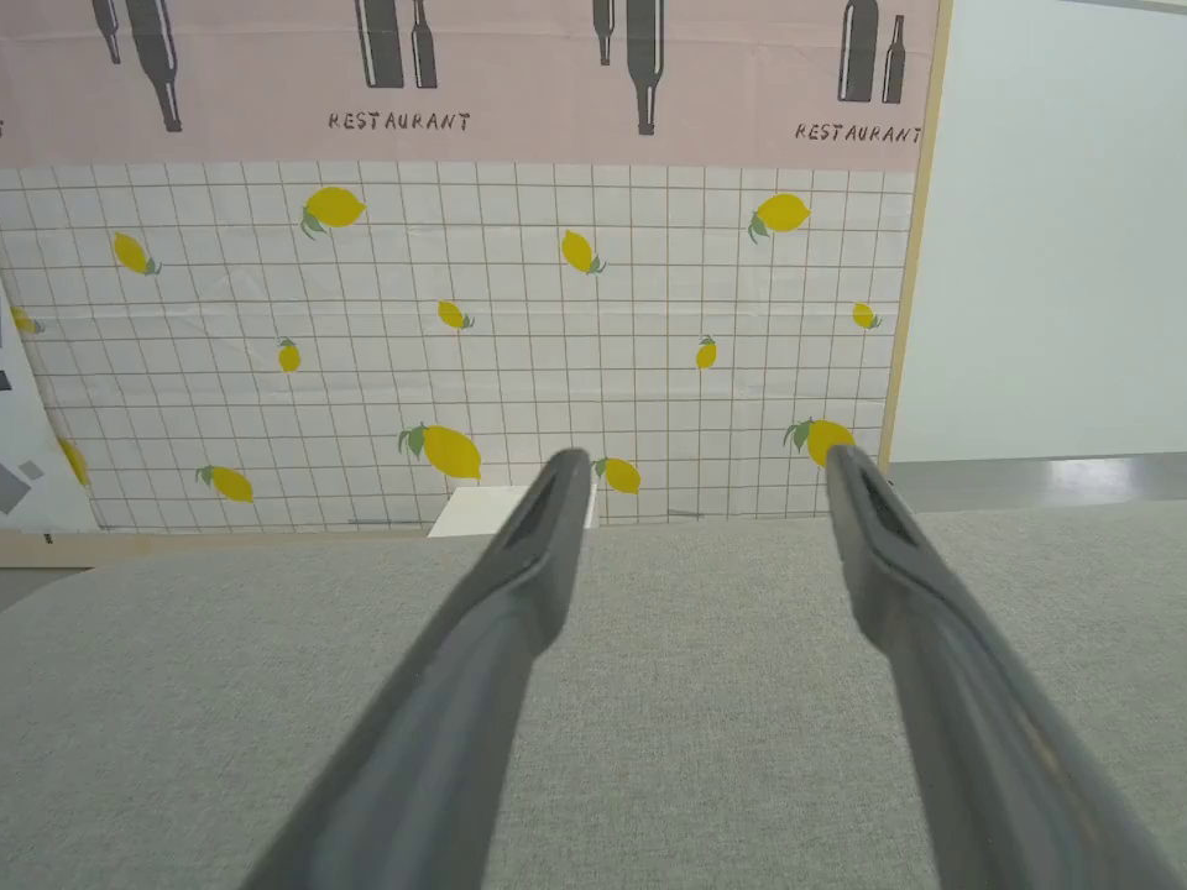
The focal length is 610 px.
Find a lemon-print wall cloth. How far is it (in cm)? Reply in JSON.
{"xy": [307, 341], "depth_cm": 87.2}
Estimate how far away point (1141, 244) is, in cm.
107.6
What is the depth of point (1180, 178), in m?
1.04
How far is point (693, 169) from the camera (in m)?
0.82
